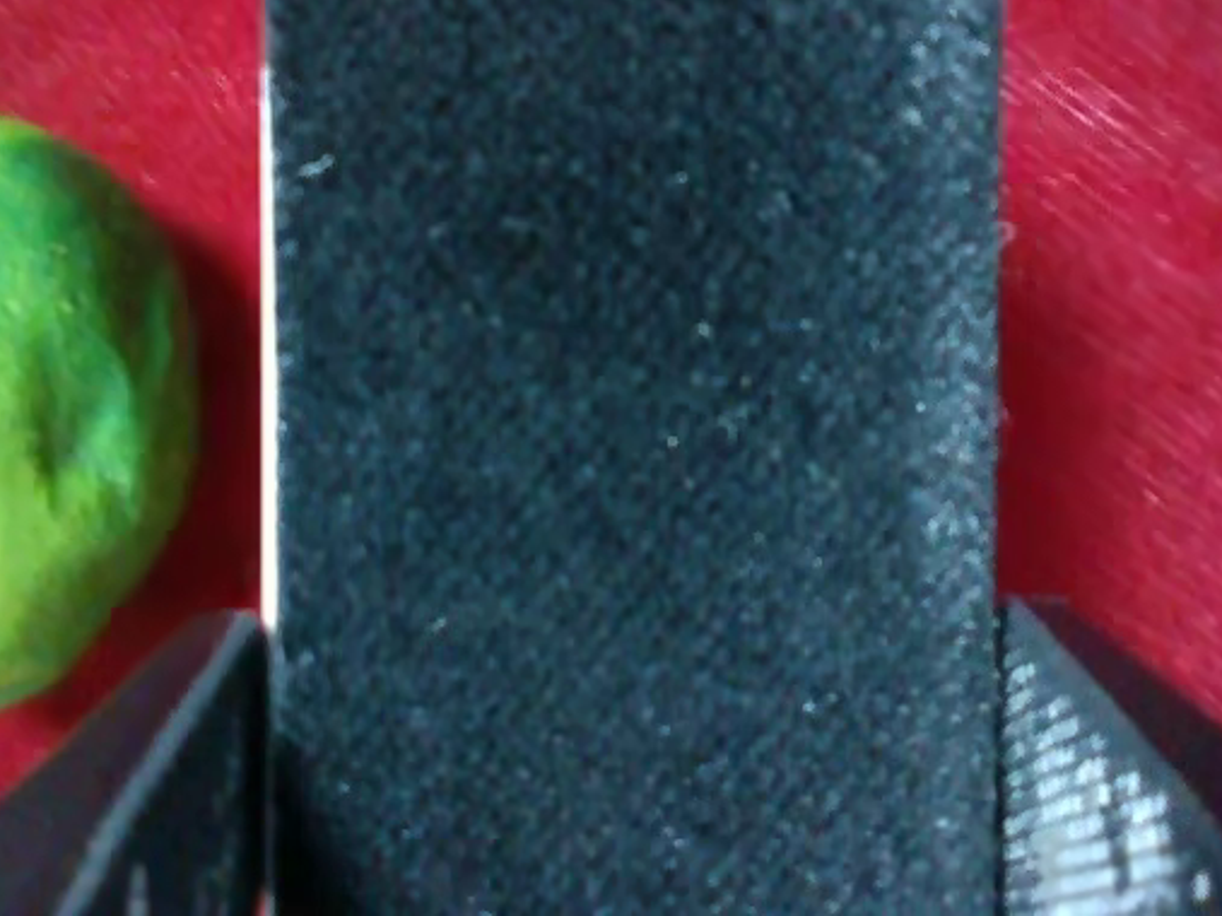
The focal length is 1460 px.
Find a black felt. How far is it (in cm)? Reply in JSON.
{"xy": [635, 34], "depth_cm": 9.6}
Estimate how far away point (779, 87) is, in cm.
9.6
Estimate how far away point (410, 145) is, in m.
0.096
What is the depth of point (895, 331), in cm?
9.7
